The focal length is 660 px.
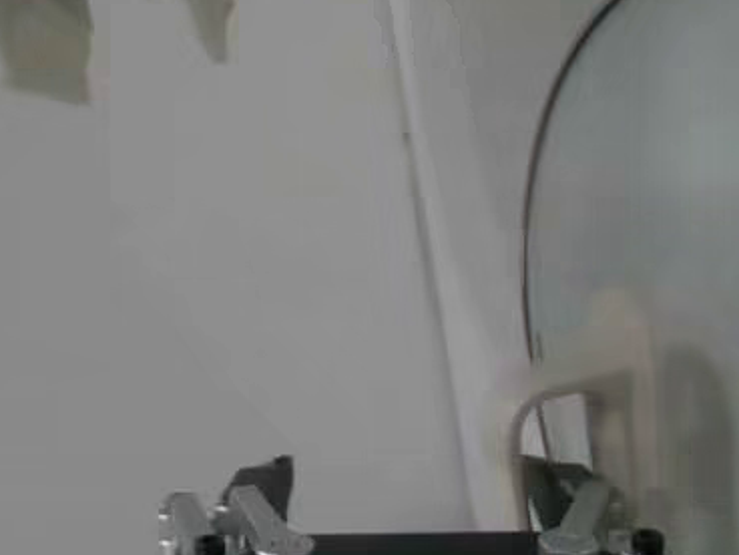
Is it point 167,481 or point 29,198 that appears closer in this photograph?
point 29,198

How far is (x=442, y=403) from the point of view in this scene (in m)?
0.582

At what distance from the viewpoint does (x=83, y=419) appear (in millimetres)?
541

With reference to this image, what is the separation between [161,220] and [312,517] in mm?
289

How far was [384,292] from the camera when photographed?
1.845 feet

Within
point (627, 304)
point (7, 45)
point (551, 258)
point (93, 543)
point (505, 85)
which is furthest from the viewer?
point (93, 543)

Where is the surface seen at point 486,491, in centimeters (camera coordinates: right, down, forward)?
(9.4, 17.2, 52.1)

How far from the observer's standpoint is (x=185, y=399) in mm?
551

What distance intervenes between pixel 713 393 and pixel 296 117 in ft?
1.343

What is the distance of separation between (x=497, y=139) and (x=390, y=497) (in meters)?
0.369

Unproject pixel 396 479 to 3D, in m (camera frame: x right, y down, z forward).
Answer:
(0.024, 0.182, 0.587)

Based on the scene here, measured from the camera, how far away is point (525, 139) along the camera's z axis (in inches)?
11.93

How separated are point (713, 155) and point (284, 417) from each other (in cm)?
45.0

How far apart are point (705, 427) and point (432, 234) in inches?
13.57

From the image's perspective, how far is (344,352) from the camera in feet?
1.852

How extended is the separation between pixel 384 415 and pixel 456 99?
0.960 feet

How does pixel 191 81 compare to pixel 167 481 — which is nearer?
pixel 191 81

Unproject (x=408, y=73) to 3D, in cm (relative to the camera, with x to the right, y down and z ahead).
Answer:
(2.9, -15.2, 50.4)

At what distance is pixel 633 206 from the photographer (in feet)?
0.717

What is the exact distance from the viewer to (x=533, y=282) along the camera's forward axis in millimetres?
317

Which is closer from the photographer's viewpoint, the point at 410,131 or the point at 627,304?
the point at 627,304

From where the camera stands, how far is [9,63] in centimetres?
20.3

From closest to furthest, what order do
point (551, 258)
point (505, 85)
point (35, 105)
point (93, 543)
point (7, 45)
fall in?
point (7, 45)
point (551, 258)
point (505, 85)
point (35, 105)
point (93, 543)
